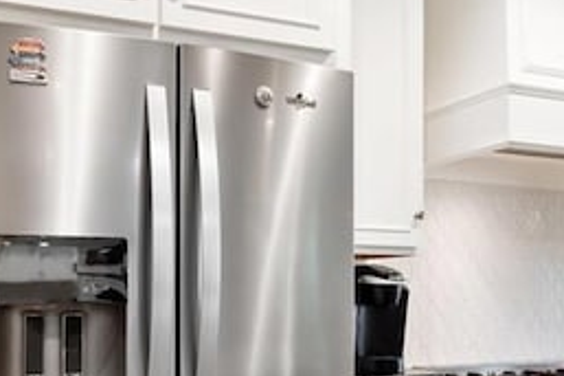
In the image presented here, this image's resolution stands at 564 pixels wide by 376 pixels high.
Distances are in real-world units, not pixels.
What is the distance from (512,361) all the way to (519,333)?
0.13 meters

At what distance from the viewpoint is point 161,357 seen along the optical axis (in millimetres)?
1497

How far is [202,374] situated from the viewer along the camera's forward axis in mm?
1546

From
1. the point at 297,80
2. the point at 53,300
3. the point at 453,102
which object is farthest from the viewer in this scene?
the point at 453,102

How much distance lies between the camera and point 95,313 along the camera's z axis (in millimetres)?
1530

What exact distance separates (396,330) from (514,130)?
0.75 meters

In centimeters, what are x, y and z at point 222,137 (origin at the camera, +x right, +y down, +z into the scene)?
(-13, -11, 167)

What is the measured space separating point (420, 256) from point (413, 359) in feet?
1.33

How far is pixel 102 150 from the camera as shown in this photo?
1.52 metres

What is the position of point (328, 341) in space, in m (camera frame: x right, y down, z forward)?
(0.10, 0.36, 1.76)

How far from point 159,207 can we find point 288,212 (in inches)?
13.1

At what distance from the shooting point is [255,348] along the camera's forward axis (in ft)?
5.41

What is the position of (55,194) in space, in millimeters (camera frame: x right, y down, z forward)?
(-446, 11, 1463)

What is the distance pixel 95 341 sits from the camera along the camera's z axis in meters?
1.53

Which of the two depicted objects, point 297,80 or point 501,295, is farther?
point 501,295

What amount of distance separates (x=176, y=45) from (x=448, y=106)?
4.83 ft

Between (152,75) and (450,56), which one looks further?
(450,56)

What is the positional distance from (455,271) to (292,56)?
155 centimetres

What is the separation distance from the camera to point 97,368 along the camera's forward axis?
59.9 inches

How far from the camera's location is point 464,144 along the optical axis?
2.82 meters

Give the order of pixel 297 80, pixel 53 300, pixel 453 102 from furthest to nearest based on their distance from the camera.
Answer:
1. pixel 453 102
2. pixel 297 80
3. pixel 53 300

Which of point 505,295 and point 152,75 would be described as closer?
point 152,75

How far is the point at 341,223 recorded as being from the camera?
183cm
